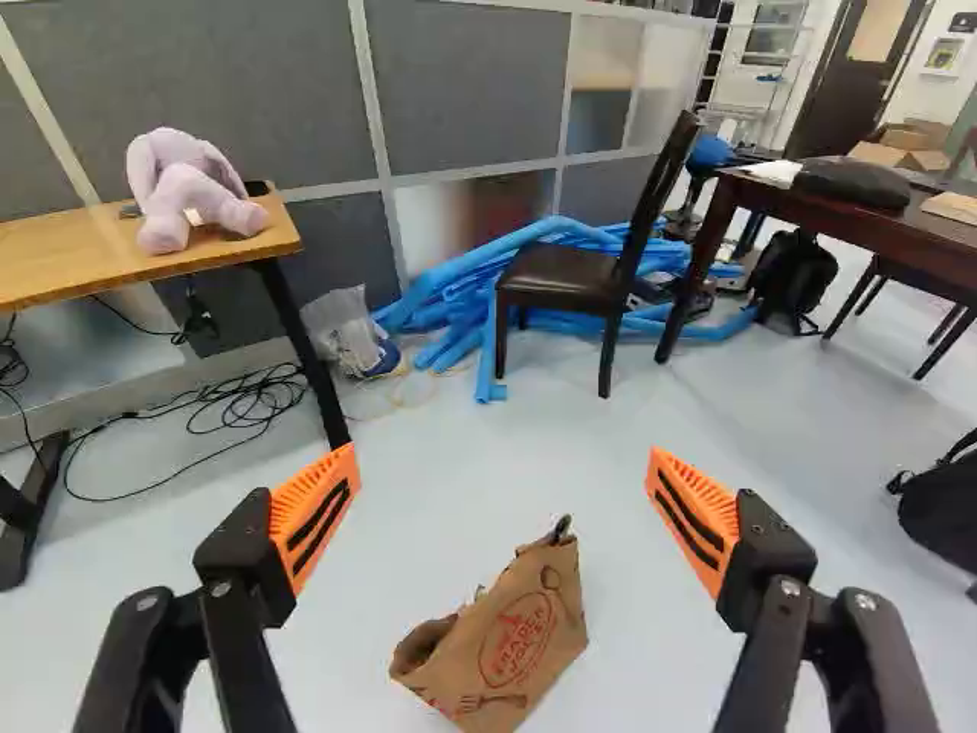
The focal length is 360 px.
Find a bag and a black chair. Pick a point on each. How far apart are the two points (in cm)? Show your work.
Bag: at (512, 651), depth ≈ 69.3 cm
Black chair: at (564, 277), depth ≈ 127.5 cm
Offset across the image ≈ 90.4 cm
Depth offset = 127.5 - 69.3 = 58.2 cm
Total distance = √(offset across the image² + depth offset²) = √(90.4² + 58.2²) = 107.5 cm
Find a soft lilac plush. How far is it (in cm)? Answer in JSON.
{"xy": [193, 190], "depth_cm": 73.9}
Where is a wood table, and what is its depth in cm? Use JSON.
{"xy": [90, 258], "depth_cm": 72.7}
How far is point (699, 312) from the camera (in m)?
1.893
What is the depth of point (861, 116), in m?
4.776
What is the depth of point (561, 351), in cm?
167.0
